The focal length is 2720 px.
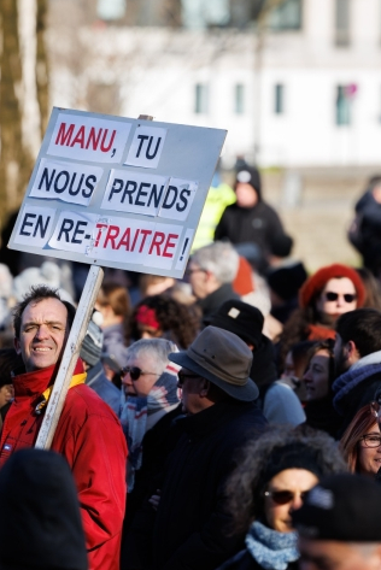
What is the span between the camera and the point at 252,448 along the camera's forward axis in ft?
27.3

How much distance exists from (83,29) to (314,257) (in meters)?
7.46

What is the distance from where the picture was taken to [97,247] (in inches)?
429

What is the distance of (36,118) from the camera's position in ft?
101

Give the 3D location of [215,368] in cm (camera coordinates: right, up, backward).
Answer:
(10, -32, -1062)

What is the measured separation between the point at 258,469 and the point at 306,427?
2.67 ft

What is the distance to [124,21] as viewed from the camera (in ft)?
229

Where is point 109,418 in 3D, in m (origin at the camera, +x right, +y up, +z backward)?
(-0.31, -0.51, -10.33)

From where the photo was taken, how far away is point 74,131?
11357 mm

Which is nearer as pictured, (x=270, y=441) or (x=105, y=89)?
(x=270, y=441)

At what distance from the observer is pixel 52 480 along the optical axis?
6799 millimetres

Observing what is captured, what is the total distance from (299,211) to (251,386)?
6212 centimetres

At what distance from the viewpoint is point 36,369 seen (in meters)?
10.7

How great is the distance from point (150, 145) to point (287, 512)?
332cm

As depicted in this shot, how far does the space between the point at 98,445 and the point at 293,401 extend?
9.88 feet

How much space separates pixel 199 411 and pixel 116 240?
2.59ft

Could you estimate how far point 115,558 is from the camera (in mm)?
10179

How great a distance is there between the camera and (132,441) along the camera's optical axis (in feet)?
41.7

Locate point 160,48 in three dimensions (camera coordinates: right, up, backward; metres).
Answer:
(-0.70, 5.61, -64.56)

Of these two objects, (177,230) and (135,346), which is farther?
(135,346)

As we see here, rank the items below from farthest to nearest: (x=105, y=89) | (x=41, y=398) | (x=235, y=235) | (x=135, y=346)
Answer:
(x=105, y=89)
(x=235, y=235)
(x=135, y=346)
(x=41, y=398)

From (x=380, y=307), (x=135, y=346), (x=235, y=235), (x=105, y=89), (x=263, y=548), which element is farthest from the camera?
(x=105, y=89)

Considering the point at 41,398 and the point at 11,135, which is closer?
the point at 41,398
